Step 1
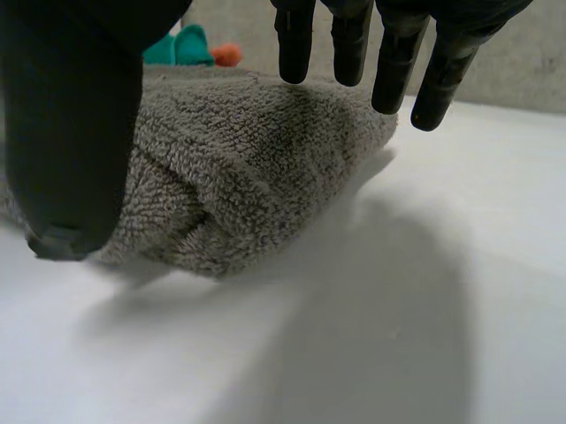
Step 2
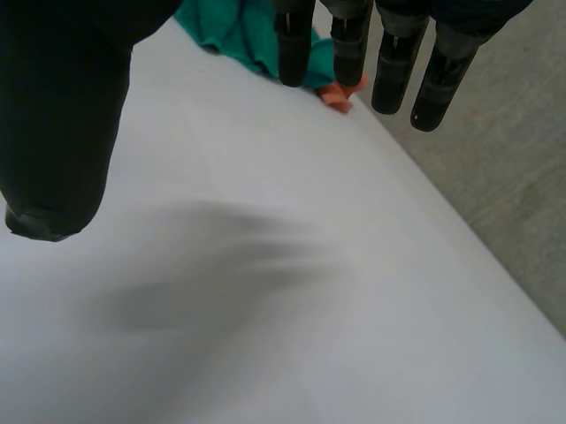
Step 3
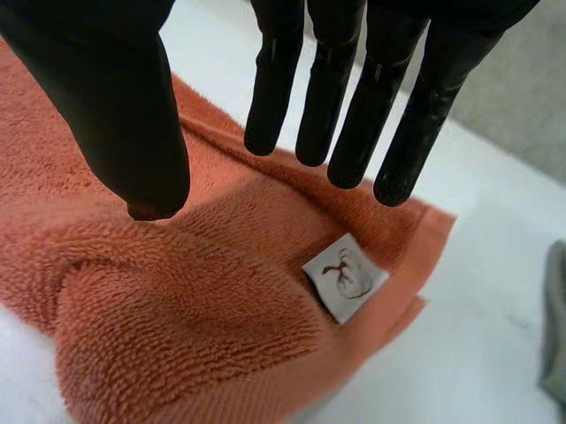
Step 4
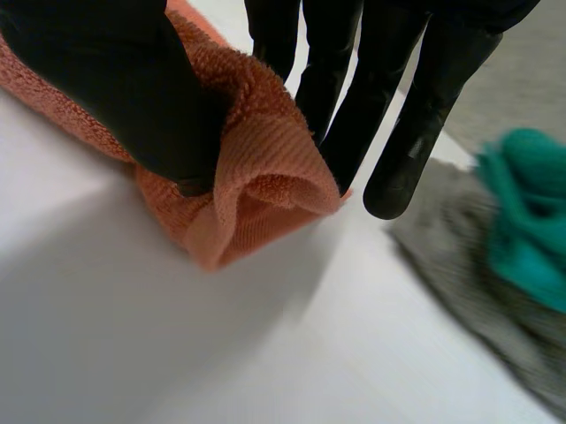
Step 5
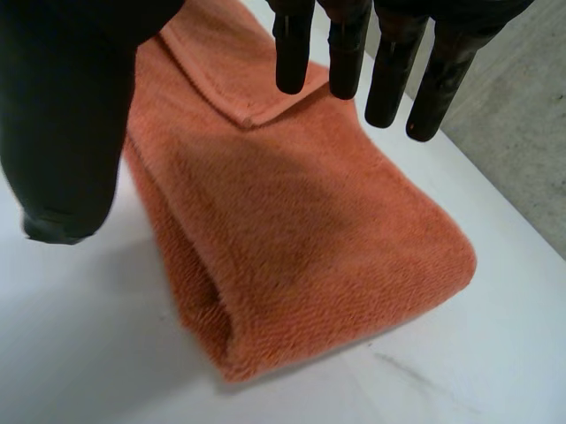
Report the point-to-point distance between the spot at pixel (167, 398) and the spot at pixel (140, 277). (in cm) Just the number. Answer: 5
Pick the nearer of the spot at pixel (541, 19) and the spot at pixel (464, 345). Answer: spot at pixel (464, 345)
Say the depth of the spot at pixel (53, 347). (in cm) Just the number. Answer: 12
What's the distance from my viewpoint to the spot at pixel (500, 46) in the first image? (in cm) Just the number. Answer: 56
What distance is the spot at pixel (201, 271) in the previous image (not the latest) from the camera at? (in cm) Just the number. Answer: 14
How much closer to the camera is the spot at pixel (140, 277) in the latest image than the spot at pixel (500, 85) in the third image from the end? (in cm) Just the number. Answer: 35
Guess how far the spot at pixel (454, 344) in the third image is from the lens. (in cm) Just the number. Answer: 19
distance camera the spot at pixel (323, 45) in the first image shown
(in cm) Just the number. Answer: 71
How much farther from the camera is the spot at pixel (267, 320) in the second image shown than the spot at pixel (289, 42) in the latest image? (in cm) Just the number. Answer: 7
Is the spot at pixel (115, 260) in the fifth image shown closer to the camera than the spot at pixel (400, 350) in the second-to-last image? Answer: yes
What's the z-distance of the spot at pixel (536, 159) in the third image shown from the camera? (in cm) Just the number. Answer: 51
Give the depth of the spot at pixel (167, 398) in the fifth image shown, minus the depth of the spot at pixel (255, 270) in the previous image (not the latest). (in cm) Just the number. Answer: -3
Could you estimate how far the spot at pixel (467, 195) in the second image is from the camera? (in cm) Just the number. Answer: 64
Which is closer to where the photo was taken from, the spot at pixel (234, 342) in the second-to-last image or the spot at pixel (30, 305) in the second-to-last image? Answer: spot at pixel (30, 305) in the second-to-last image
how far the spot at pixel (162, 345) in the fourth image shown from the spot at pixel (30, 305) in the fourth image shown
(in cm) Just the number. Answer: 4
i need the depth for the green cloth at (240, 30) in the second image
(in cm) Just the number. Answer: 48
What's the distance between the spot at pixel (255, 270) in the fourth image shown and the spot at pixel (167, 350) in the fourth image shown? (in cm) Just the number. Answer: 5
